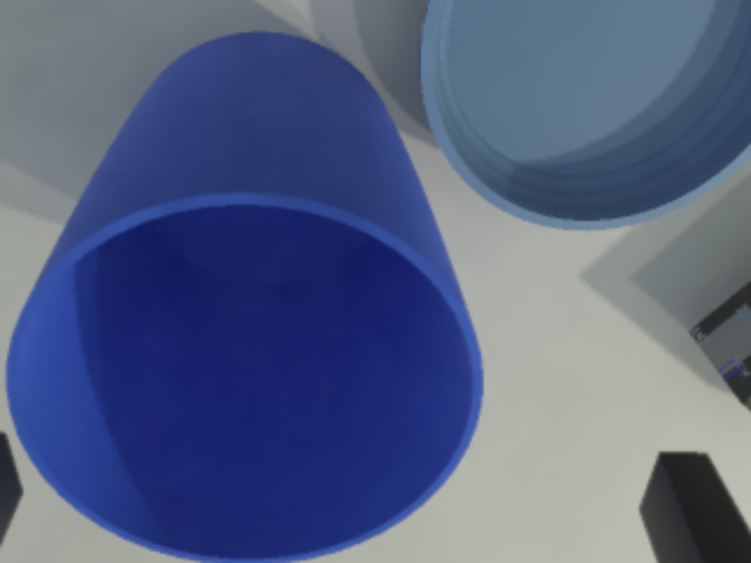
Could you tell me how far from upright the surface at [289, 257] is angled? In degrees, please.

90

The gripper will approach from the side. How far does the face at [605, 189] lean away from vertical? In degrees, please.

29

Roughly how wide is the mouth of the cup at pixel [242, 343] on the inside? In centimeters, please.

8.3

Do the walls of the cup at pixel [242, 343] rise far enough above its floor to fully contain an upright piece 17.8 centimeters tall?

no

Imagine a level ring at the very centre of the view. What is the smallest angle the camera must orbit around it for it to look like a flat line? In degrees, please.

58

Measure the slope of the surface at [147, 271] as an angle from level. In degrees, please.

87

